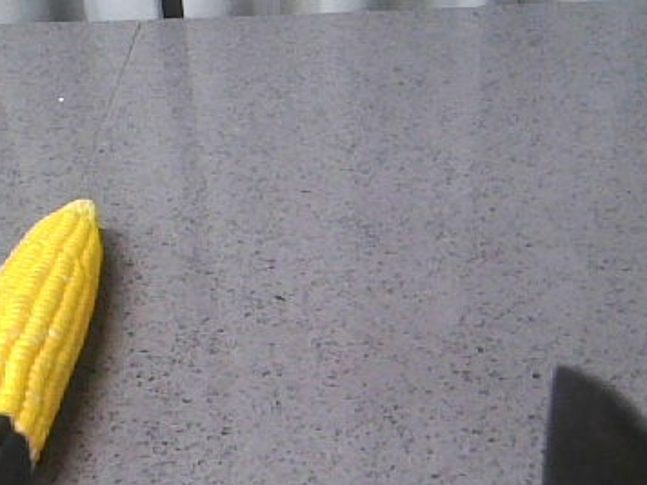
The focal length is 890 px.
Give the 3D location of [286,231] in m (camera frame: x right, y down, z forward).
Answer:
(-0.020, -0.006, 0.487)

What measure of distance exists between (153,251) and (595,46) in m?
0.378

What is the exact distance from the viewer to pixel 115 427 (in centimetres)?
37.5

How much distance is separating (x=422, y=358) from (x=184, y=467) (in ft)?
0.387

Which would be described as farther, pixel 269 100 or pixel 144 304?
pixel 269 100

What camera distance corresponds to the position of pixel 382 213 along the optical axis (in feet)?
1.640

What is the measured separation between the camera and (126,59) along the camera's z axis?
66.7 centimetres

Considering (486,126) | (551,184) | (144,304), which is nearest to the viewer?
(144,304)

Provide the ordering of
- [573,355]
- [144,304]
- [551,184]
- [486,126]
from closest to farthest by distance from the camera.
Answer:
[573,355]
[144,304]
[551,184]
[486,126]

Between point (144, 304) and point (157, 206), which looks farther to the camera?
point (157, 206)

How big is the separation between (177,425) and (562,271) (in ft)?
0.682

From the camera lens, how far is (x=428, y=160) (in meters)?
0.543

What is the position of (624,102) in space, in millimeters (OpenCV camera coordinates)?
(196, -92, 597)

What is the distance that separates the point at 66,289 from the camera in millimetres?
387

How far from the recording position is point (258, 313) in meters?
0.433

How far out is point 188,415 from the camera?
14.98 inches

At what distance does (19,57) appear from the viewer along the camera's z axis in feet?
2.208

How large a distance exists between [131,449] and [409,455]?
0.113 meters

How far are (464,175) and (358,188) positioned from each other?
63 mm

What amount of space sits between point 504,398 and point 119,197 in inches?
9.90

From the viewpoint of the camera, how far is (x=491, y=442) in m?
0.369

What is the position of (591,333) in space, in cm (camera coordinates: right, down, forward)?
(12.2, 4.2, 42.0)

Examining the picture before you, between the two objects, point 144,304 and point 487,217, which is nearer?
point 144,304
